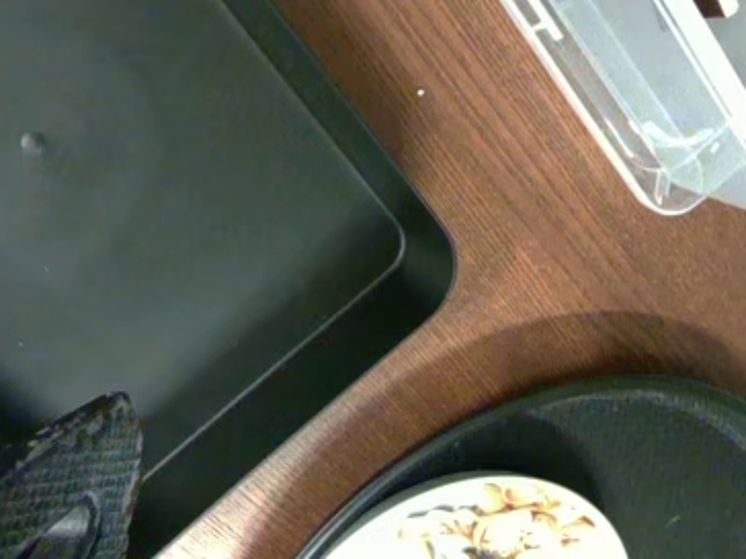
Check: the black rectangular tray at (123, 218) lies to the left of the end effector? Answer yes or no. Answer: yes
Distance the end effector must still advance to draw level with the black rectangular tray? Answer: ~147 millimetres
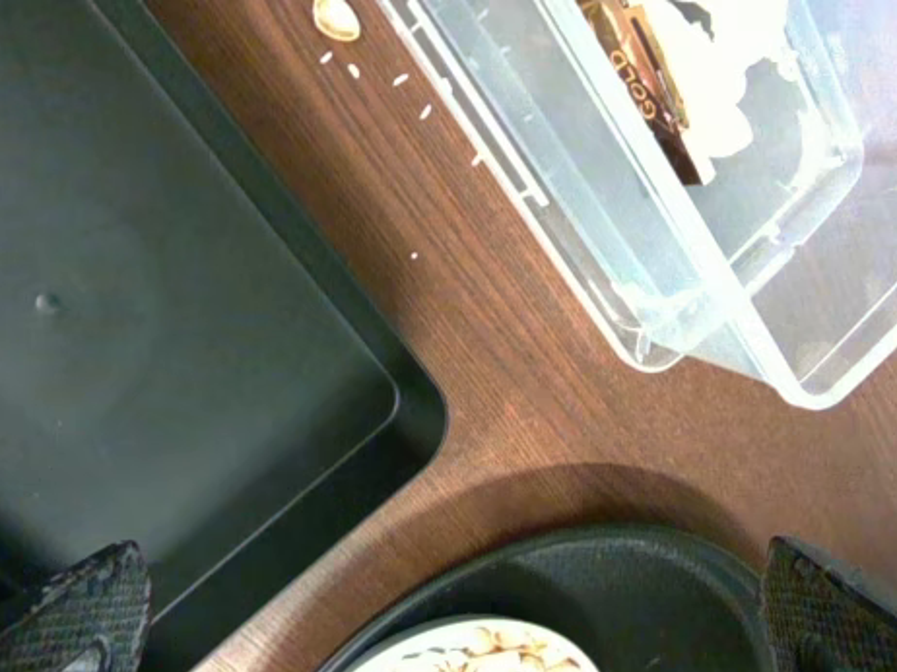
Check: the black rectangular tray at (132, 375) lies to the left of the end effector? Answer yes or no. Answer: yes
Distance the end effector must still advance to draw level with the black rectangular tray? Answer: ~147 millimetres
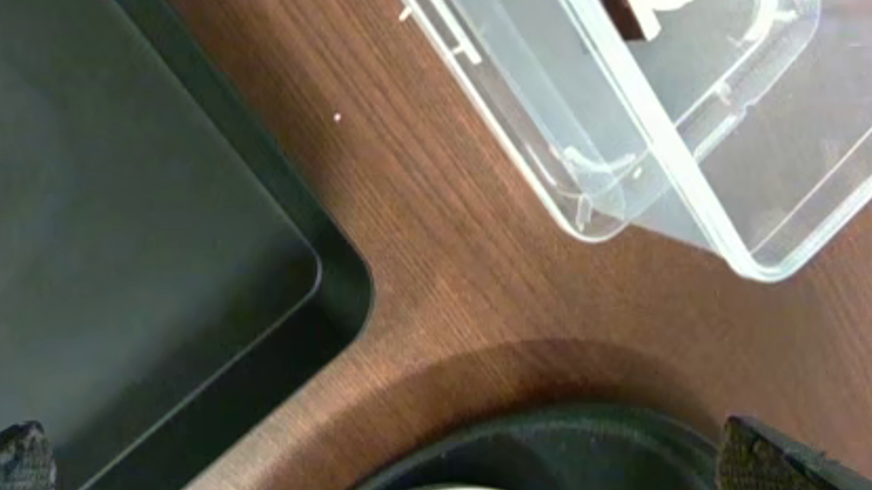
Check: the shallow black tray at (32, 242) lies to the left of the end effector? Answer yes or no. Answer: yes
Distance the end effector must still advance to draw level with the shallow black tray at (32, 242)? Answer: ~148 millimetres
